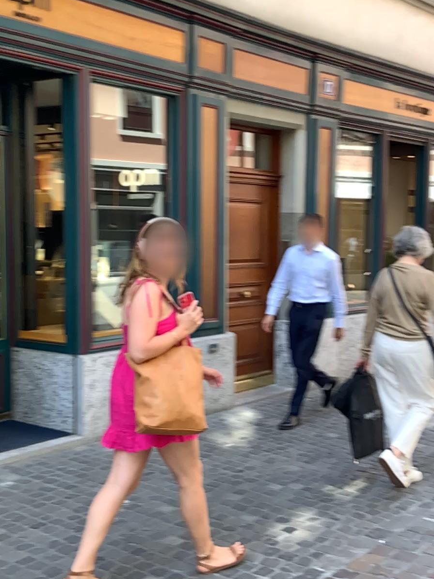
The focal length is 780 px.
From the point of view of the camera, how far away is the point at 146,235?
11.5 feet

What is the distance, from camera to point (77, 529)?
4144mm

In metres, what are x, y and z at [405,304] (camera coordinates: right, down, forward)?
(1.17, 0.09, 4.81)

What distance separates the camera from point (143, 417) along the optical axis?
3.31 metres

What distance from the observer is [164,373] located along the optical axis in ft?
10.8

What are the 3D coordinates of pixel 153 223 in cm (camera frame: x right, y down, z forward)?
(-28, -29, 346)

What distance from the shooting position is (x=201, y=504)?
142 inches

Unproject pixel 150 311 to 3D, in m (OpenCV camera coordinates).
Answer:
(-0.29, 0.10, 3.41)

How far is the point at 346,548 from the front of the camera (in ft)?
12.9

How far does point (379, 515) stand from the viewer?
437cm

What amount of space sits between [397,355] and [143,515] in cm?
183

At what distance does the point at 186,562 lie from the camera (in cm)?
374

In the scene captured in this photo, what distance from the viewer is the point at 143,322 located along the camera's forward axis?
3407 mm
